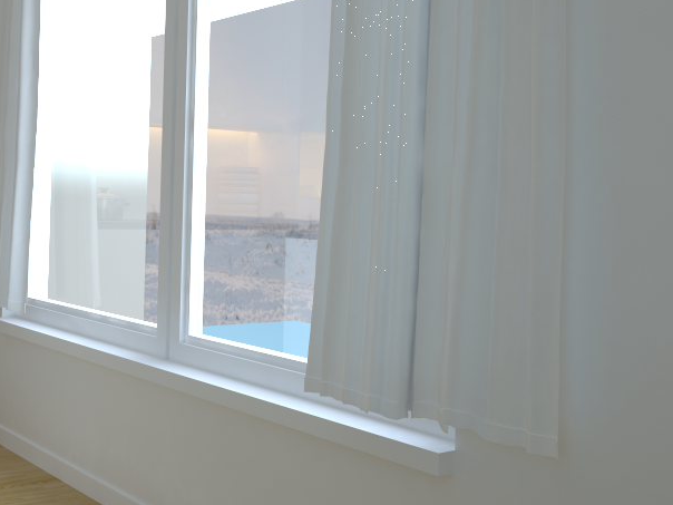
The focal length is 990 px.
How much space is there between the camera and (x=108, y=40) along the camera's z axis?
369cm

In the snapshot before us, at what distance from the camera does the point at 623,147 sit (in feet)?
6.04

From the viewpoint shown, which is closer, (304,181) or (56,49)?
(304,181)

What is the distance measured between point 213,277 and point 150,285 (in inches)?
16.1

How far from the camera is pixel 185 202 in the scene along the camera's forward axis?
3200 mm

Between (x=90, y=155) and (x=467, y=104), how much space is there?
2186 millimetres

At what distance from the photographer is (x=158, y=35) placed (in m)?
3.39

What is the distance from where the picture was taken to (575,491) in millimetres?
1943

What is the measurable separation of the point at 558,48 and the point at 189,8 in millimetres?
1637

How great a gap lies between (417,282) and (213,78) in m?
1.27

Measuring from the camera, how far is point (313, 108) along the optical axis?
2706 millimetres

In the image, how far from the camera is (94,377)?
357 cm

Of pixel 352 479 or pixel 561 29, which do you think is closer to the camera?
pixel 561 29

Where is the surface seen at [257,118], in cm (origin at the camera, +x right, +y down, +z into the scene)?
(-23, -40, 292)

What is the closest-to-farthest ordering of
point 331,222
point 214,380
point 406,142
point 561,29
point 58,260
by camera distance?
point 561,29, point 406,142, point 331,222, point 214,380, point 58,260

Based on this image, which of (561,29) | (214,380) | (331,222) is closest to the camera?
(561,29)

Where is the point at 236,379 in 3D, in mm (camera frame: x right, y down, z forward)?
(-297, 375, 2949)

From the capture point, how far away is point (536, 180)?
6.21 ft

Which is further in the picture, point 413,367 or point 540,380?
point 413,367

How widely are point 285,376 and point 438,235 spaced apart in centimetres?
84

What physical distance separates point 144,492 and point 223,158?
1.13 m

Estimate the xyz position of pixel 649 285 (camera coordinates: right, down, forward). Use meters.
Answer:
(0.56, 0.06, 1.81)

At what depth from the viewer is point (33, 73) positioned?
3951mm
